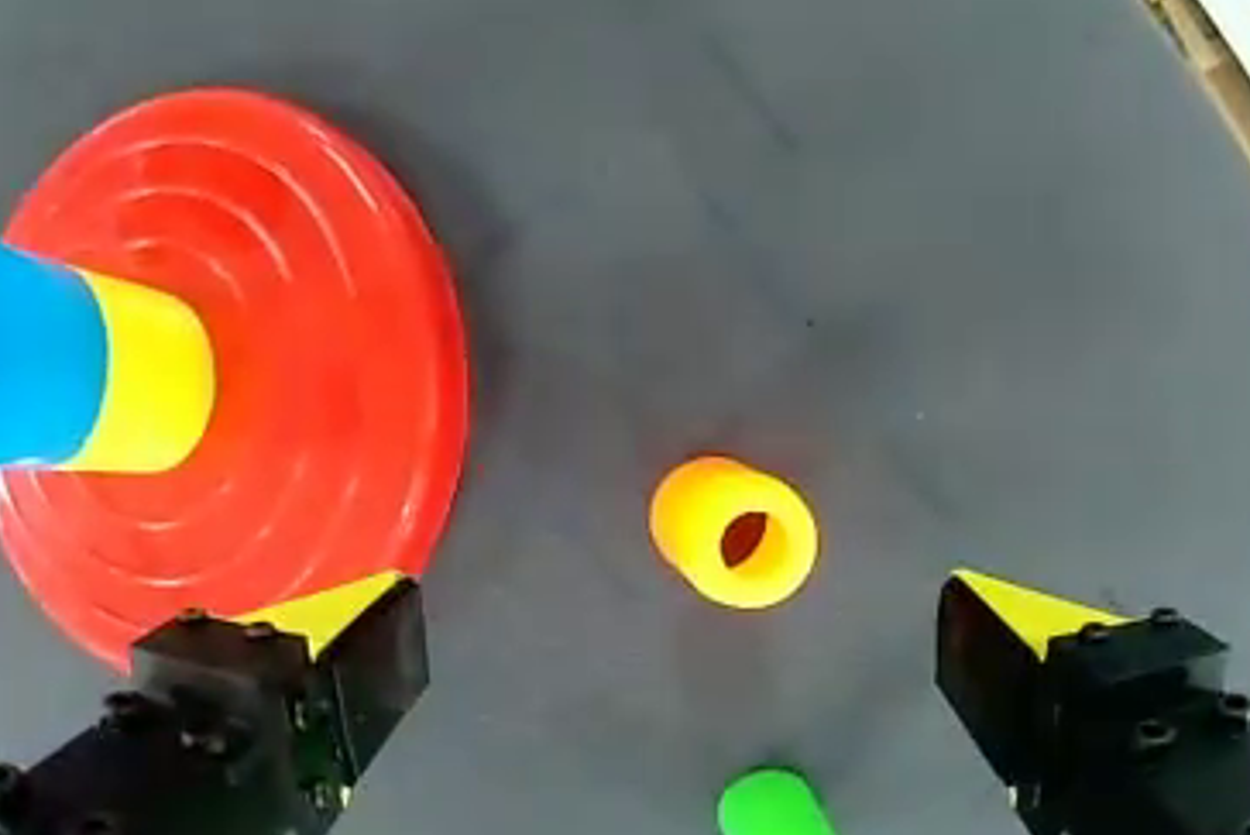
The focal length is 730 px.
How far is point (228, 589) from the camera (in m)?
0.147
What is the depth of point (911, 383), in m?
0.206
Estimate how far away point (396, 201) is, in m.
0.178
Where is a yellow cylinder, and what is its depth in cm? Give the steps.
Location: (733, 527)
Edges: (685, 579), (783, 482)
Size in pixels = √((783 − 685)² + (579 − 482)²) = 138 px
Real size ≈ 2.8 cm
Depth = focal length × real size / size in pixels = 730 × 2.8 / 138 = 14.8 cm
